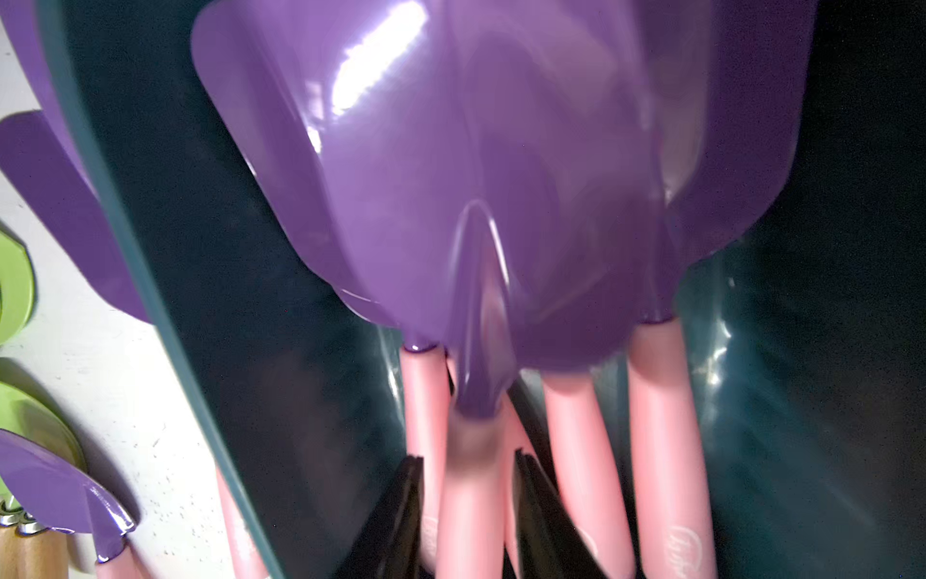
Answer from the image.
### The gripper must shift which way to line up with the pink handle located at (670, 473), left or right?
right

